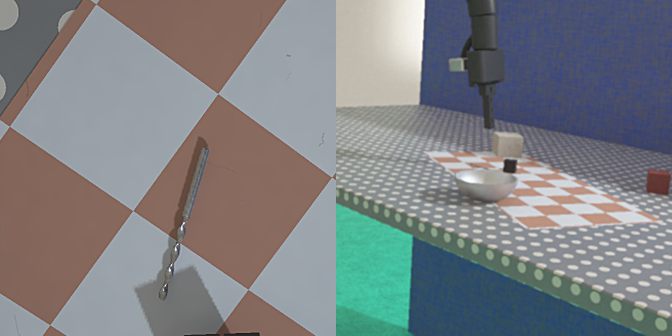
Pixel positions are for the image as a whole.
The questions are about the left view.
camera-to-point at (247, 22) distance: 17.5 centimetres
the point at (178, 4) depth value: 17.5 centimetres
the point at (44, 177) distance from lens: 18.6 centimetres
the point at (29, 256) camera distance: 19.1 centimetres
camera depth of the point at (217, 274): 19.1 centimetres
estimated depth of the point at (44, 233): 19.0 centimetres
